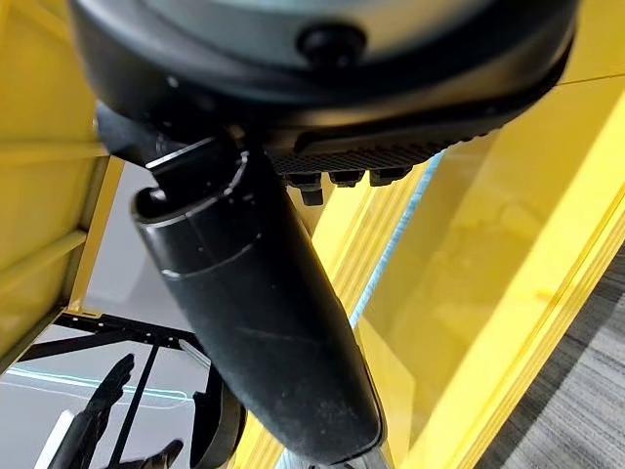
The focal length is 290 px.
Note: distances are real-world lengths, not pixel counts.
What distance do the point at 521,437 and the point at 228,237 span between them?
81.6 centimetres

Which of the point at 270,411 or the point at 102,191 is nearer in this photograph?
the point at 270,411

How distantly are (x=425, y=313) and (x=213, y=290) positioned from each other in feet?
2.066

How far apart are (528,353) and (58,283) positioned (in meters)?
0.907

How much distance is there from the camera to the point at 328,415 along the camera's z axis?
8.2 centimetres

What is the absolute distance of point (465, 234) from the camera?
573 mm

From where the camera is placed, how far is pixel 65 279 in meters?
0.669

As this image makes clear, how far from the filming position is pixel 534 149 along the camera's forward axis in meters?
0.497

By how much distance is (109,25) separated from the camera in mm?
42

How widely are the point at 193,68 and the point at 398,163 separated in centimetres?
5.6

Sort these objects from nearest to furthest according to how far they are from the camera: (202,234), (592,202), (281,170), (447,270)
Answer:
(202,234) < (281,170) < (592,202) < (447,270)

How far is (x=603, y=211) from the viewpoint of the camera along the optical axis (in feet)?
1.326

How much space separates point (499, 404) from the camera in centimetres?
46.3

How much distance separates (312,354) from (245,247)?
0.032 meters

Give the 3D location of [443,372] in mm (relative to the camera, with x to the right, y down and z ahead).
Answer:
(250, 245, 559)

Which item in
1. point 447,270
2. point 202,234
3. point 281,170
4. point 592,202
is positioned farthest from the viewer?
point 447,270

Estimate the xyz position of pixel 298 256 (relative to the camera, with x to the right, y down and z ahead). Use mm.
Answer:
(-3, 3, 70)

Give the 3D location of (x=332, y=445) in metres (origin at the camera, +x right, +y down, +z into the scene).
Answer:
(0.006, 0.058, 0.085)

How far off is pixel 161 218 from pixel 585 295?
569 mm

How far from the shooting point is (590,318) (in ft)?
1.828

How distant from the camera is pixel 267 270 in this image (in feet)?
0.217

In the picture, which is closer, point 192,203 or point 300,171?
point 192,203

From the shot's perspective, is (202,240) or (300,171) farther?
(300,171)
